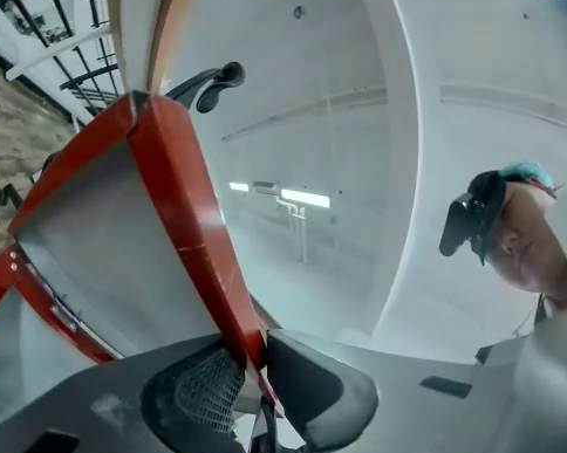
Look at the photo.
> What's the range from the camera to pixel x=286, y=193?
3.53 metres
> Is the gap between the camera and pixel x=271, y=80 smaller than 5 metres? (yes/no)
yes
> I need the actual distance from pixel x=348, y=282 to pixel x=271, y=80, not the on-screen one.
4.31 metres
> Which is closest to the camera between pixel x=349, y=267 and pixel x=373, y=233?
pixel x=373, y=233
